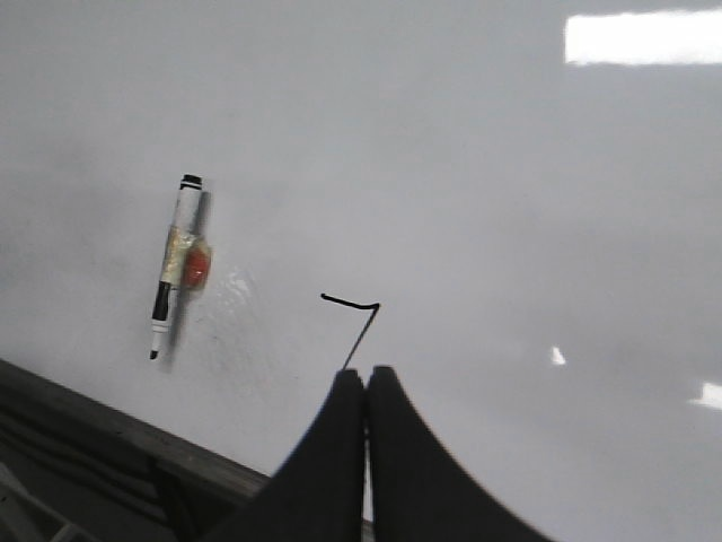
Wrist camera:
Estimate the distance from the camera to the spot at pixel (141,167). Measure in cm. Roughly is fine. Answer: 45
How distant is the spot at pixel (7,193) from the spot at pixel (380,474) (cm)? Roughly is fine. Answer: 56
I need to know: is the spot at pixel (648,505) nearer the camera than the spot at pixel (7,193) is? Answer: Yes.
Please tell me the depth of the spot at pixel (283,84) as seen from the camera. Measure in cm. Roughly is fine. Answer: 40
